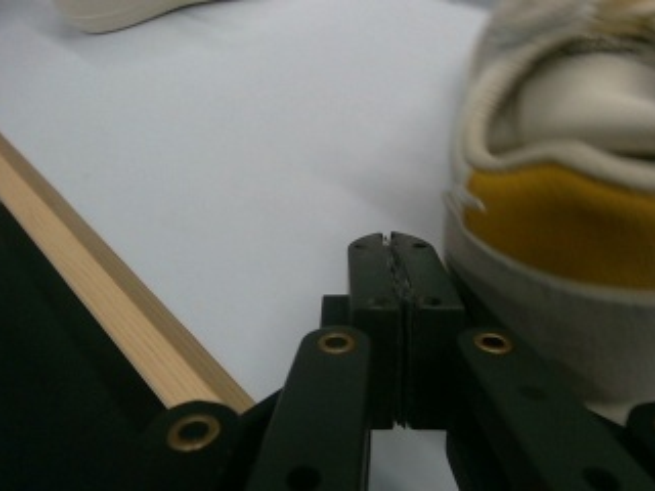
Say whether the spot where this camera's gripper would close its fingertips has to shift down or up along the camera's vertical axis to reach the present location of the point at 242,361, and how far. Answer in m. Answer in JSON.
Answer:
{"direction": "down", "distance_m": 0.027}

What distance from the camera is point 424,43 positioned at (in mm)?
201

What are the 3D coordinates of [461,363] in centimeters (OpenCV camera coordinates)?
(2.0, 1.8, 6.6)

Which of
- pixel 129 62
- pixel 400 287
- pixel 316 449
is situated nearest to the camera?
pixel 316 449

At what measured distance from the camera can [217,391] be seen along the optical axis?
127 mm

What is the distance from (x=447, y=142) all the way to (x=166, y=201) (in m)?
0.11

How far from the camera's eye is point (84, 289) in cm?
17.1

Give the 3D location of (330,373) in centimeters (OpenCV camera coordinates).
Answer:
(0.1, 1.8, 6.3)

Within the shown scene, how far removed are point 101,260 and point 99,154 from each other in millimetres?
52

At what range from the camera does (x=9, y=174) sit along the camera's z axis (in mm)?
223

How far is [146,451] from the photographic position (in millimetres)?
53

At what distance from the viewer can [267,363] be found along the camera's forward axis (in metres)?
0.13

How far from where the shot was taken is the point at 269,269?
146 mm

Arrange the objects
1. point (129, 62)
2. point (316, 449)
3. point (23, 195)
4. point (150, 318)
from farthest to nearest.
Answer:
1. point (129, 62)
2. point (23, 195)
3. point (150, 318)
4. point (316, 449)

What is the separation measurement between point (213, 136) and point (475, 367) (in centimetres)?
15.8

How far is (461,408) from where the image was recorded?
0.228 ft

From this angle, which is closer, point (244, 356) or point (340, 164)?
point (244, 356)

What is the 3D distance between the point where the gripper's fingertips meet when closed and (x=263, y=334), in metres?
0.04

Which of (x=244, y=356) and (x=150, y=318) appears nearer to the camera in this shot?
(x=244, y=356)

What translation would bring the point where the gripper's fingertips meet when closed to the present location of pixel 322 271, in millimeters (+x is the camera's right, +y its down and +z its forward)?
(-16, 2, 30)

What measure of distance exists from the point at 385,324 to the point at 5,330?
0.821 ft

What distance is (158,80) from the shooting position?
0.724 ft

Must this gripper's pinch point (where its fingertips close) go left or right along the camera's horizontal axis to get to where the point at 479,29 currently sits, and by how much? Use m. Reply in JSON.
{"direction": "right", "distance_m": 0.056}

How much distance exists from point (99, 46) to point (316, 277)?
0.667 ft

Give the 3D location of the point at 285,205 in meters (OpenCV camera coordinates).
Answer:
(-0.015, -0.014, 0.160)
